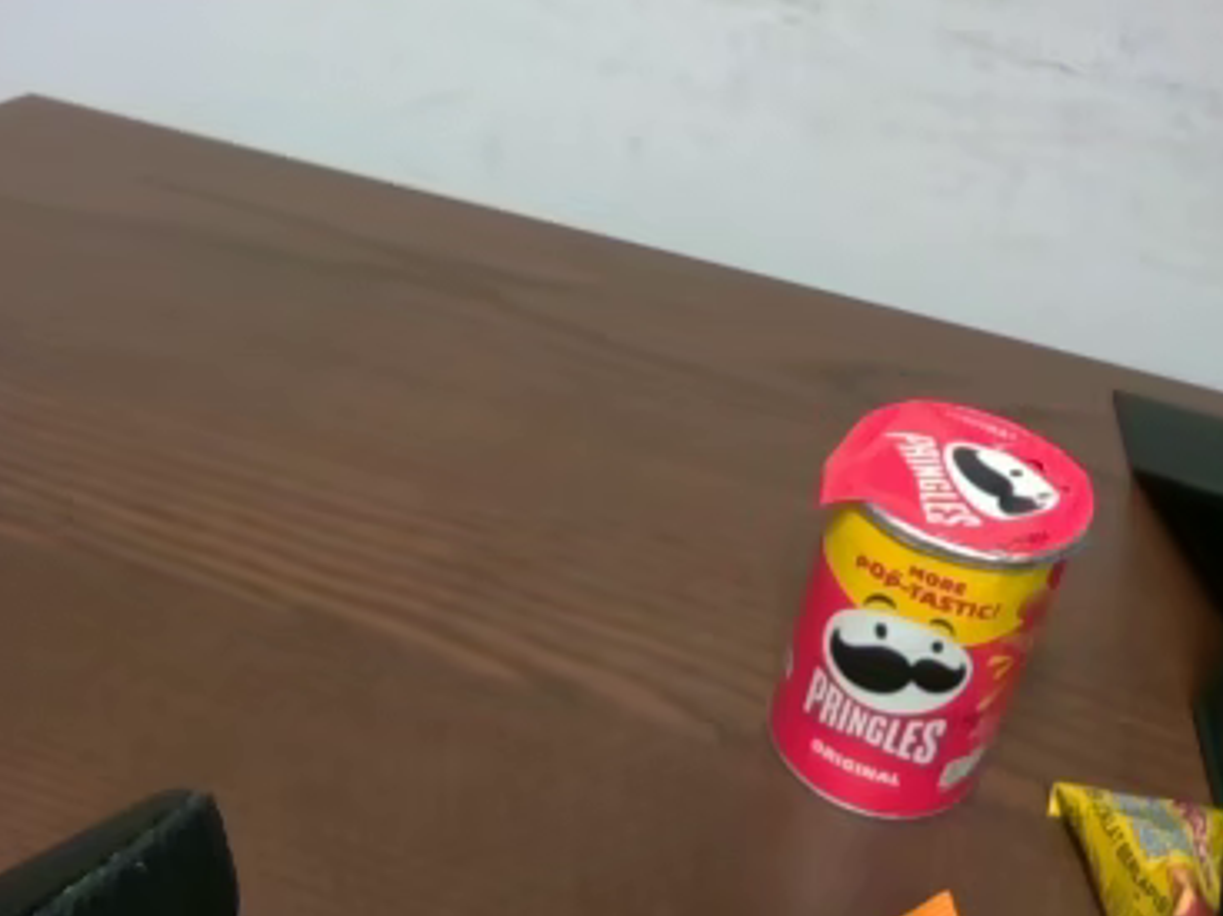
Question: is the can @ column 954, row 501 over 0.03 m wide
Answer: Yes.

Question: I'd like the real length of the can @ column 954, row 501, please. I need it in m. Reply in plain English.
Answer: Based on the photo, the length of the can @ column 954, row 501 is estimated at 0.117 m.

